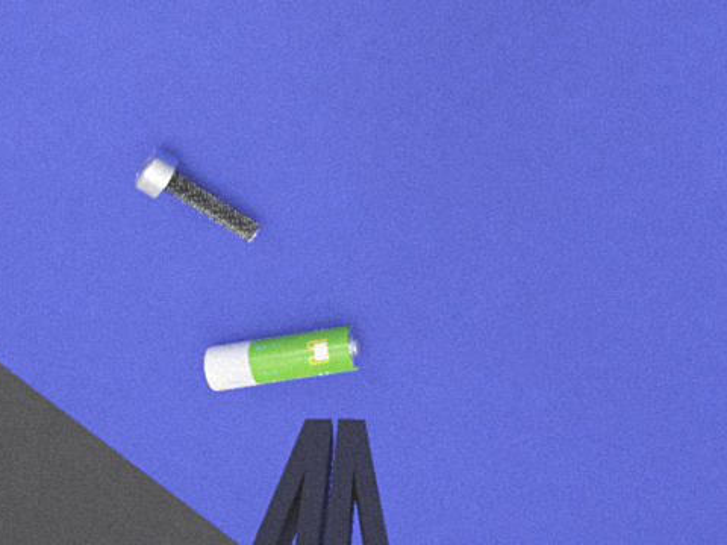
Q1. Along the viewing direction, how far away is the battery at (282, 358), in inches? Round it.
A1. 17in

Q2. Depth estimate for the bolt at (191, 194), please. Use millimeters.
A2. 378mm

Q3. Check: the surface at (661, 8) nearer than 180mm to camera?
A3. Nope

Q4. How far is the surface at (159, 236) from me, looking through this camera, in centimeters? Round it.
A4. 41cm

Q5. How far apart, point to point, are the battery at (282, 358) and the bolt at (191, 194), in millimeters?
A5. 92mm

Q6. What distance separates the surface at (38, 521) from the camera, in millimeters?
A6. 1749mm

